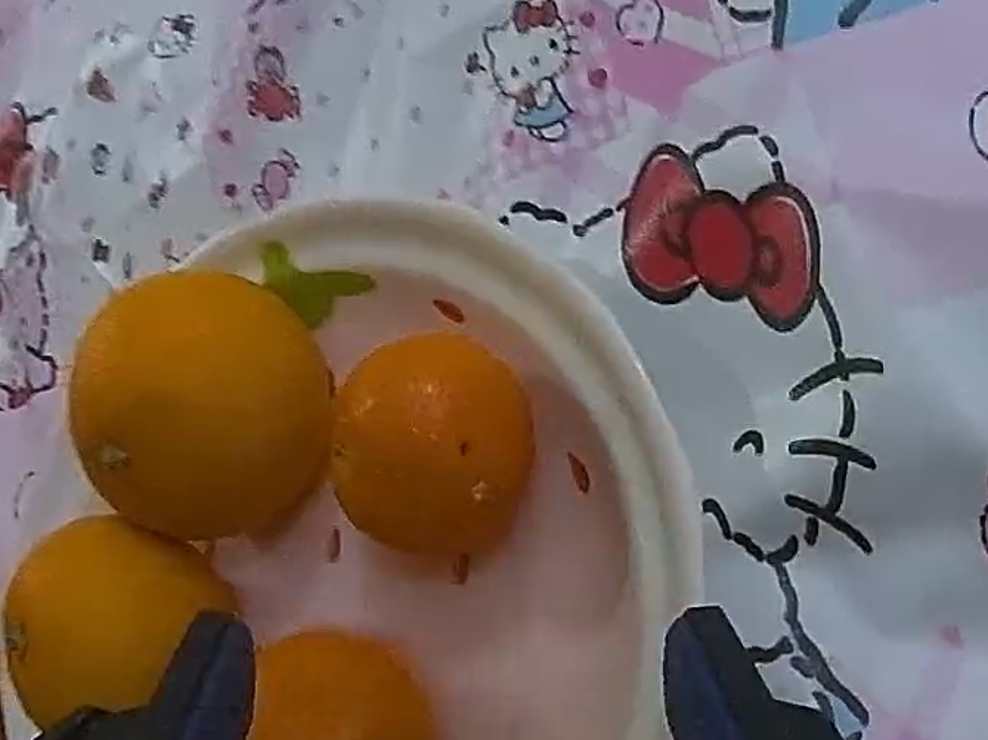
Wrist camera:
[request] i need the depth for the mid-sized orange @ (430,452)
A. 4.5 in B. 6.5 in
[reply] B. 6.5 in
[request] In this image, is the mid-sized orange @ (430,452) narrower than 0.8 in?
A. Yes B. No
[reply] B. No
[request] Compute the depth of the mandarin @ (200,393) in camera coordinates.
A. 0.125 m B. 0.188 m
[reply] B. 0.188 m
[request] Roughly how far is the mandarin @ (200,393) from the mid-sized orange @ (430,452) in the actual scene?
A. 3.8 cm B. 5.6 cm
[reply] B. 5.6 cm
